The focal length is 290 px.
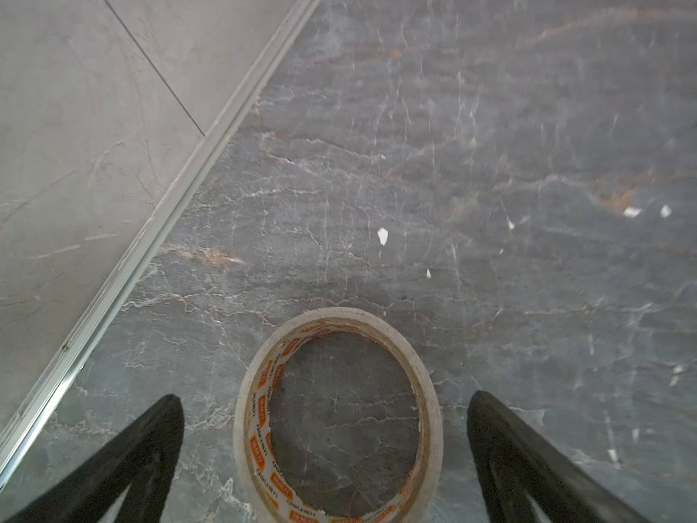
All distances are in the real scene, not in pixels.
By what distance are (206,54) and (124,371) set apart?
27.5 cm

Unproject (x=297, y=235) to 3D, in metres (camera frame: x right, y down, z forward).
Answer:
(-0.035, -0.017, 0.195)

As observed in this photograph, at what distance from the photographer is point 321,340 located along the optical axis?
0.166 m

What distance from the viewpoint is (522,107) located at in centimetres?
20.8

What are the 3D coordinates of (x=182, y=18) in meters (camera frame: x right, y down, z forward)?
(-0.148, -0.202, 0.244)

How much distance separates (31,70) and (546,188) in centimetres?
33.0

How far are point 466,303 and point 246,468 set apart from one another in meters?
0.130

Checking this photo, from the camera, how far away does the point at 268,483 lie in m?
0.128

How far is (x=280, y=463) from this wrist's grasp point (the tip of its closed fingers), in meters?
0.073

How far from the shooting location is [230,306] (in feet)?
0.597

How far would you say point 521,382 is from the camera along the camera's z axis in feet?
0.483

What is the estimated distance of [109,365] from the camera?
0.583 feet

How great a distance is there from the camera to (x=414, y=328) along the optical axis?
16.2cm

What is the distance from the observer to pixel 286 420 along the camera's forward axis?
15.3 centimetres

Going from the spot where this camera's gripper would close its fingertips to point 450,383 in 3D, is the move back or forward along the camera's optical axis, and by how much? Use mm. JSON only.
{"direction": "forward", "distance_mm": 54}

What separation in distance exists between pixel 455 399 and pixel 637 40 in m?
0.262

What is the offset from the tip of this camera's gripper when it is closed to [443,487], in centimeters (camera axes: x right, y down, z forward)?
(4.9, 4.5, 4.0)

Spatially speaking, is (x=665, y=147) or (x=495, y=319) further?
(x=665, y=147)

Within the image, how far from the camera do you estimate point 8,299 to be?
0.193 metres

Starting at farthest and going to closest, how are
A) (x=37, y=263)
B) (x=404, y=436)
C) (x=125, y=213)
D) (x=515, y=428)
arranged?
(x=125, y=213)
(x=37, y=263)
(x=404, y=436)
(x=515, y=428)

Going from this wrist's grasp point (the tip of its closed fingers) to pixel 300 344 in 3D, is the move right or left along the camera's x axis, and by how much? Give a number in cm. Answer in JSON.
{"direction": "left", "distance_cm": 1.9}

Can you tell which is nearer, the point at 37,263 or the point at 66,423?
the point at 66,423

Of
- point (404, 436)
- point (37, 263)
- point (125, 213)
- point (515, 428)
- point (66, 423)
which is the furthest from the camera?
point (125, 213)

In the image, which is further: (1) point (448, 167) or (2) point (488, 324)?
(1) point (448, 167)

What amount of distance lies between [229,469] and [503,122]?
0.845ft

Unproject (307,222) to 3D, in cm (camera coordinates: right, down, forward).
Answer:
(-2.9, -2.5, 19.8)
